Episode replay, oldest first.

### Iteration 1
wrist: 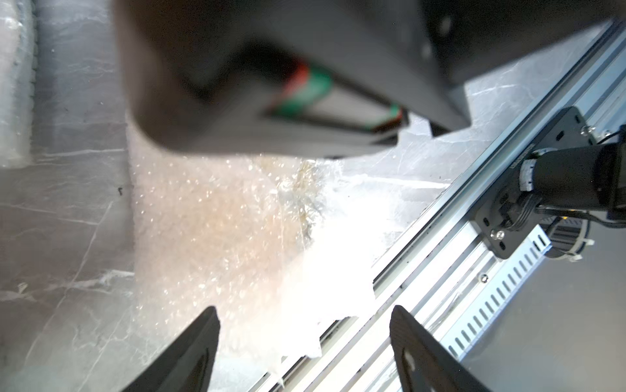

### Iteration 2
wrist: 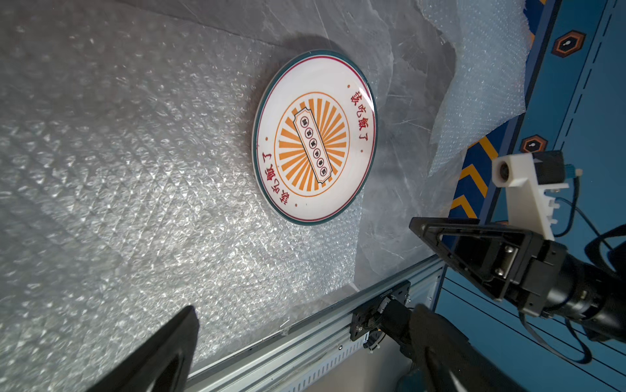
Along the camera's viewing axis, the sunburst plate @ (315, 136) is 0.26 meters out.
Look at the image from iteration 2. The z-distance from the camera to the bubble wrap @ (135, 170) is 0.17 meters.
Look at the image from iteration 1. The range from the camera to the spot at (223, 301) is 0.20 meters.
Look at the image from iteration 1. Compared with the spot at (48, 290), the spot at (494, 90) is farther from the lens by 0.08 meters.
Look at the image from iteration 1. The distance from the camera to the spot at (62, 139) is 0.18 meters.
